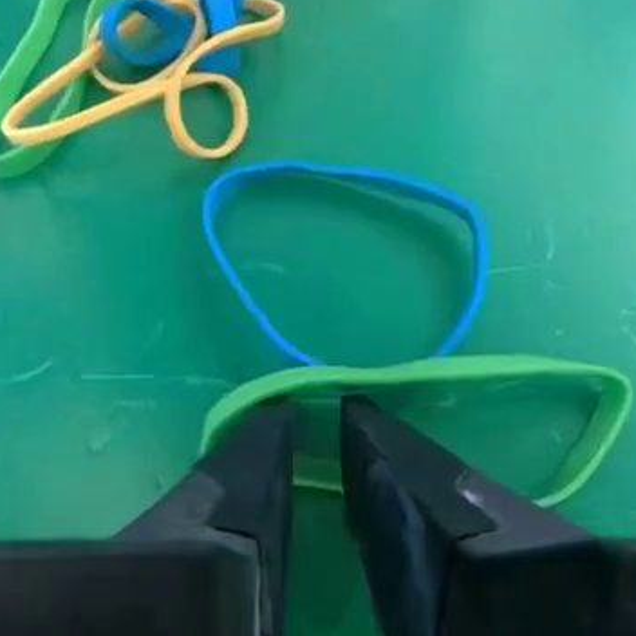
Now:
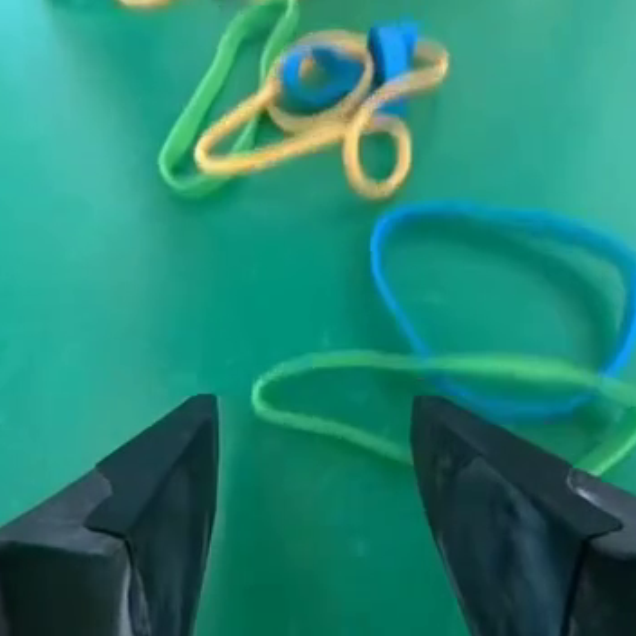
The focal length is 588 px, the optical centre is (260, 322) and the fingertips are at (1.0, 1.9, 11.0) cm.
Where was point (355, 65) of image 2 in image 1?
[185, 20]
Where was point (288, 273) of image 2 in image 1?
[114, 251]
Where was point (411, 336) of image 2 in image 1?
[255, 313]
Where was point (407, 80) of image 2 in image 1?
[235, 33]
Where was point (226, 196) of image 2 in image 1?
[46, 168]
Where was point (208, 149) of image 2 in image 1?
[21, 117]
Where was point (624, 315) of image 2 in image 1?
[474, 266]
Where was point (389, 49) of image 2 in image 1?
[215, 1]
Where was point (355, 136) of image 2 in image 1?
[175, 93]
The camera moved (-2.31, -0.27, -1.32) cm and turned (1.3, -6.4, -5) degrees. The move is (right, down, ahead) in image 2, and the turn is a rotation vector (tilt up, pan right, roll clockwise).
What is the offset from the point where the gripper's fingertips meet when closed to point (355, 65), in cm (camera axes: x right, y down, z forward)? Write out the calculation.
In image 1: (185, 20)
Lens distortion: small
Corrected for the turn = (185, 20) rotated by (-1.3, 6.4, 5) degrees = (277, 36)
Disparity in x = 277 - 355 = -78 px
Pixels from centre = 277 - 260 = 17 px
Depth = (focal length * move right - pixels from centre * move ahead) / disparity = (588 * (-2.31) - 17 * (-1.32)) / (-78) = (-1358.28 - (-22.44)) / (-78) = -1335.84 / (-78) = 17.1 cm
Right of the camera = (x - centre x) * depth / focal length = (355 - 260) * 17.1 / 588 = 2.8 cm
Down from the camera = (y - centre y) * depth / focal length = (65 - 322) * 17.1 / 588 = -7.5 cm
From the fingertips = (right, down, depth) - fingertips = (2.8, -7.5, 17.1) - (1.0, 1.9, 11.0) = (1.8, -9.4, 6.1) cm
Between the fingers? no
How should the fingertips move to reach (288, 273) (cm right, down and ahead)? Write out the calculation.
In image 1: (114, 251)
Lens distortion: small
Corrected for the turn = (114, 251) rotated by (-1.3, 6.4, 5) degrees = (188, 256)
Disparity in x = 188 - 288 = -100 px
Pixels from centre = 188 - 260 = -72 px
Depth = (focal length * move right - pixels from centre * move ahead) / disparity = (588 * (-2.31) - (-72) * (-1.32)) / (-100) = (-1358.28 - 95.04) / (-100) = -1453.32 / (-100) = 14.5 cm
Right of the camera = (x - centre x) * depth / focal length = (288 - 260) * 14.5 / 588 = 0.7 cm
Down from the camera = (y - centre y) * depth / focal length = (273 - 322) * 14.5 / 588 = -1.2 cm
From the fingertips = (right, down, depth) - fingertips = (0.7, -1.2, 14.5) - (1.0, 1.9, 11.0) = (-0.3, -3.1, 3.5) cm
Between the fingers? no
